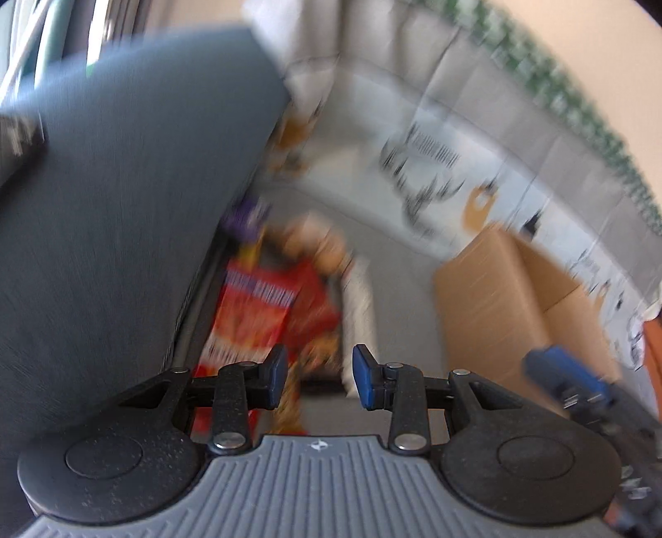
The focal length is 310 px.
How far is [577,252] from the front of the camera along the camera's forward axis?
634 millimetres

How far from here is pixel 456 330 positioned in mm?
342

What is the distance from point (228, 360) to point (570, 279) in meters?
0.534

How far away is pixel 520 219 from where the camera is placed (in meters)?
0.597

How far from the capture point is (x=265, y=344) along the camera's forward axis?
0.784 feet

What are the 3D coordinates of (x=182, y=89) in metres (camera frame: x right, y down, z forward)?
(-0.099, -0.134, 0.170)

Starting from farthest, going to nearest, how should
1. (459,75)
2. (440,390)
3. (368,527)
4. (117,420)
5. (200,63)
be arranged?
1. (459,75)
2. (200,63)
3. (440,390)
4. (117,420)
5. (368,527)

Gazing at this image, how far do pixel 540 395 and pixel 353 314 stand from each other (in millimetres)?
209

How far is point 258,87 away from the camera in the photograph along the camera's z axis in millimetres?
273

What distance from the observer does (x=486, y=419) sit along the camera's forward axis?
0.063 m

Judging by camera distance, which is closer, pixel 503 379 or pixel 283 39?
pixel 503 379

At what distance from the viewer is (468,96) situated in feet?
1.500

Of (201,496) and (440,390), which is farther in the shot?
(440,390)

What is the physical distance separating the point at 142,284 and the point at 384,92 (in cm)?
49.0

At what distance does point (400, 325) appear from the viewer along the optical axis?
34.9cm

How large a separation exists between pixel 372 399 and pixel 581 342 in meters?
0.511

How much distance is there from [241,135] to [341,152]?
0.297m

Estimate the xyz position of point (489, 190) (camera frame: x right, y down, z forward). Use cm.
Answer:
(35.6, -18.7, 56.7)

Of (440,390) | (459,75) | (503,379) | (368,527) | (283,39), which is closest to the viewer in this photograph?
(368,527)

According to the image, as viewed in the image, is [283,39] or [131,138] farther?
[283,39]

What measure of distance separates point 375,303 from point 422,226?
0.733ft

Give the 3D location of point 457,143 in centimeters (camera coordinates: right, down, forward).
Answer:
(26.4, -26.2, 51.7)

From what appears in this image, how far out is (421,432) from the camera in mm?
62
